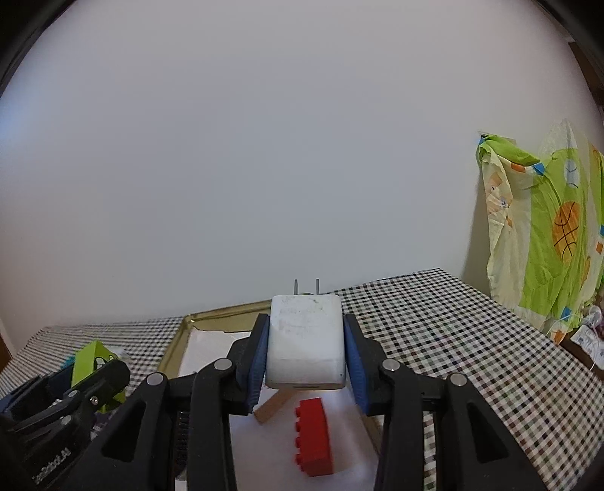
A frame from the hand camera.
Imagine sliding the tan wooden stick at pixel (273, 405) to where the white charger at pixel (306, 341) is: how far left/right, up/down and forward/back does it go, by the camera's axes?

Right by 3.0 cm / up by 10.1 cm / back by 8.5 cm

Is the white charger narrow enough to fit between fingers that open to 9 cm?

Yes

Judging by the image, which way, down or up, should the white charger go to reach the red brick at pixel (313, 438)?

Down

